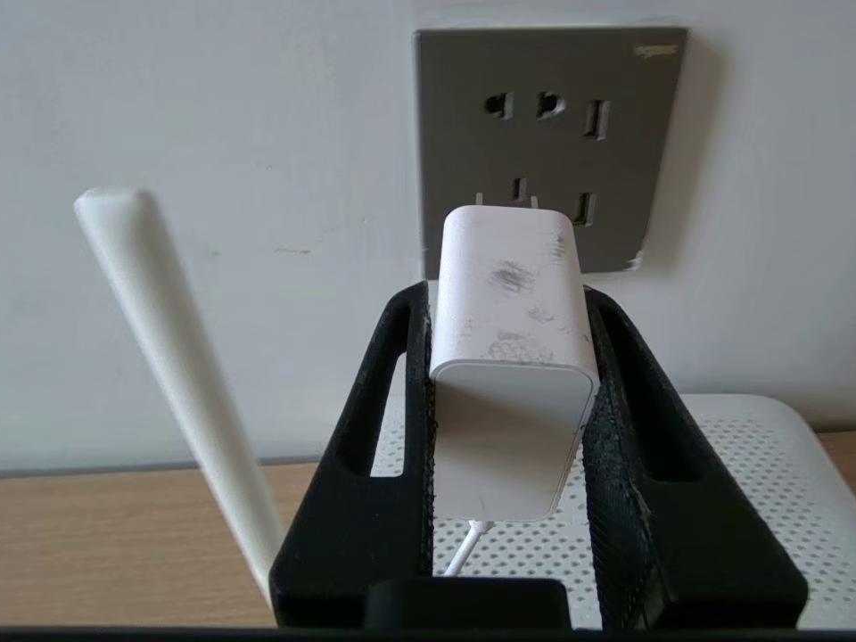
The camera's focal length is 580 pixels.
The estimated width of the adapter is 2.7 cm.
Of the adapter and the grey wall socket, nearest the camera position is the adapter.
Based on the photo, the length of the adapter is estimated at 6.8 cm.
